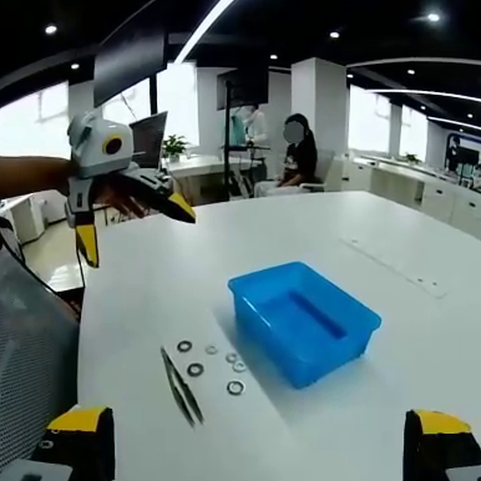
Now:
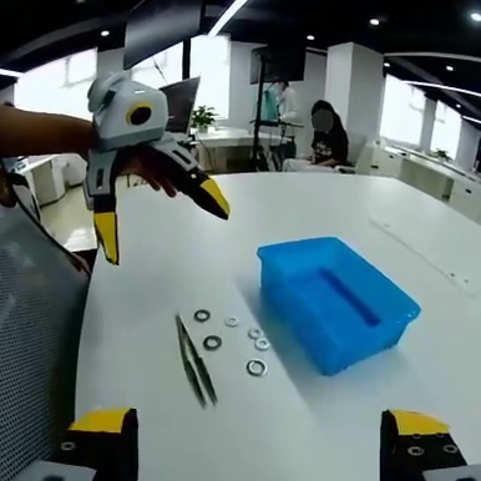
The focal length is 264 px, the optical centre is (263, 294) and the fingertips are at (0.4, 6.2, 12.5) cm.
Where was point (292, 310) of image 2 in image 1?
[263, 334]
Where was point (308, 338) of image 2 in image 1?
[279, 357]
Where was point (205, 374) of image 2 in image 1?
[191, 398]
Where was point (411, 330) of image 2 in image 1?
[376, 340]
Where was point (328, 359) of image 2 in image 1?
[298, 375]
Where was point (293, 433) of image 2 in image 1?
[272, 442]
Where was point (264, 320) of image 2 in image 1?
[240, 345]
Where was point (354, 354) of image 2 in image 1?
[322, 368]
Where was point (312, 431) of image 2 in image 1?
[289, 442]
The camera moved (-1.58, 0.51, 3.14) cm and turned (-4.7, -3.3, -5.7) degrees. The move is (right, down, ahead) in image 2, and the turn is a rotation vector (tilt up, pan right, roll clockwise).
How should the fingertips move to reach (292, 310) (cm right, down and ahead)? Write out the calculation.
In image 1: (263, 334)
Lens distortion: small
Corrected for the turn = (263, 334) rotated by (4.7, 3.3, 5.7) degrees = (275, 313)
Shift in x = 275 - 292 = -17 px
Pixels from centre = 275 - 263 = 12 px
Depth = (focal length · move right - pixels from centre · move ahead) / shift = (264 · (-1.58) - 12 · 3.14) / (-17) = (-417.12 - 37.68) / (-17) = -454.8 / (-17) = 26.8 cm
Right of the camera = (x - centre x) · depth / focal length = (292 - 263) · 26.8 / 264 = 2.9 cm
Down from the camera = (y - centre y) · depth / focal length = (310 - 294) · 26.8 / 264 = 1.6 cm
Offset = (right, down, depth) - fingertips = (2.9, 1.6, 26.8) - (0.4, 6.2, 12.5) = (2.5, -4.6, 14.3) cm
Would the fingertips close on that exact spot? no
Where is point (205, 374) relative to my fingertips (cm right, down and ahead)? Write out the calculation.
In image 1: (191, 398)
Lens distortion: too large to triangulate
Estimated depth ≈ 23.1 cm
Right of the camera ≈ -5.4 cm
Down from the camera ≈ 7.4 cm
Offset = (right, down, depth) - fingertips = (-5.4, 7.4, 23.1) - (0.4, 6.2, 12.5) = (-5.8, 1.2, 10.6) cm
Would the fingertips close on that exact spot? no
